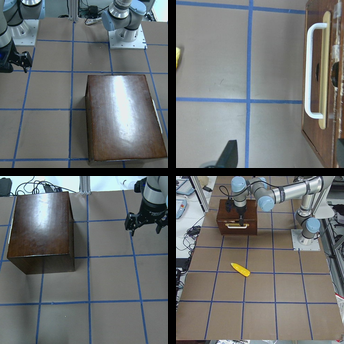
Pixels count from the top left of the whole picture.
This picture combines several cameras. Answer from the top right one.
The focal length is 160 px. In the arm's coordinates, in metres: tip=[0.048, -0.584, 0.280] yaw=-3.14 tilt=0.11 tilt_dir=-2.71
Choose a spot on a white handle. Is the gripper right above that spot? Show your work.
White handle: pixel (308, 70)
Going straight down, the gripper lands at: (268, 98)
Offset right in the image ≈ 0.068 m
Offset up in the image ≈ 0.073 m
Image right, in the arm's axes = (cos(yaw), sin(yaw)) = (cos(-3.14), sin(-3.14)) = (-1.000, -0.002)
Image up, in the arm's axes = (-sin(yaw), cos(yaw)) = (0.002, -1.000)
Move = offset right × image right + offset up × image up = 0.068 × (-1.000, -0.002) + 0.073 × (0.002, -1.000) = (-0.068, -0.073) m
Target = tip + move = (0.048, -0.584) + (-0.068, -0.073) = (-0.020, -0.657) m
Length of the move = √((-0.068)² + (-0.073)²) = 0.100 m
Lined up (within 0.02 m)? 0.100 ≥ 0.02, so no
